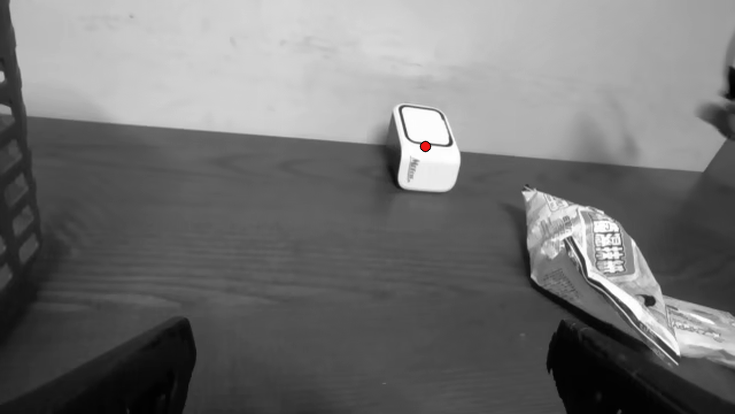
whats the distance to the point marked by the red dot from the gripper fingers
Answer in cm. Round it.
about 43 centimeters

